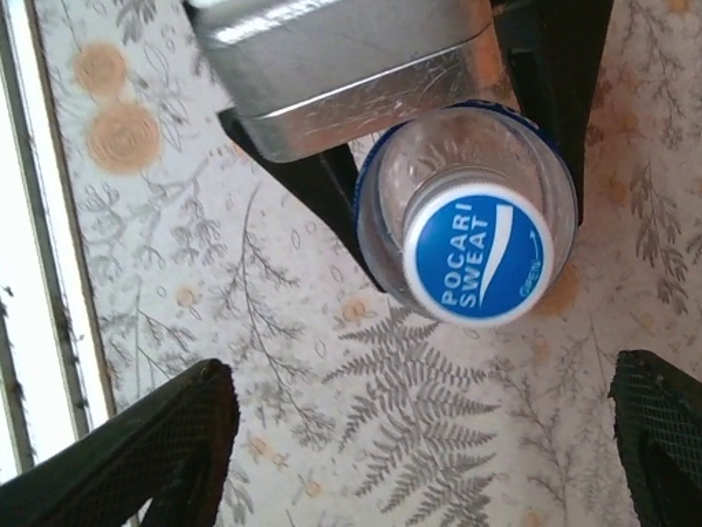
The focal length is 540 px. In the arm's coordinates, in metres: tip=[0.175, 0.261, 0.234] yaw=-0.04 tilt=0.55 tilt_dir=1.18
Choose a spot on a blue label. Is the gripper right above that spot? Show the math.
Blue label: at (477, 246)
Where the gripper would land: (343, 273)
Gap right in the picture ≈ 0.011 m
Gap up in the picture ≈ 0.024 m
Picture right, in the arm's axes = (cos(yaw), sin(yaw)) = (cos(-0.04), sin(-0.04)) = (0.999, -0.040)
Picture up, in the arm's axes = (-sin(yaw), cos(yaw)) = (0.040, 0.999)
Move = gap right × picture right + gap up × picture up = 0.011 × (0.999, -0.040) + 0.024 × (0.040, 0.999) = (0.012, 0.024) m
Target = tip + move = (0.175, 0.261) + (0.012, 0.024) = (0.187, 0.285) m
Length of the move = √(0.012² + 0.024²) = 0.027 m
Lined up (within 0.02 m)? 0.027 ≥ 0.02, so no
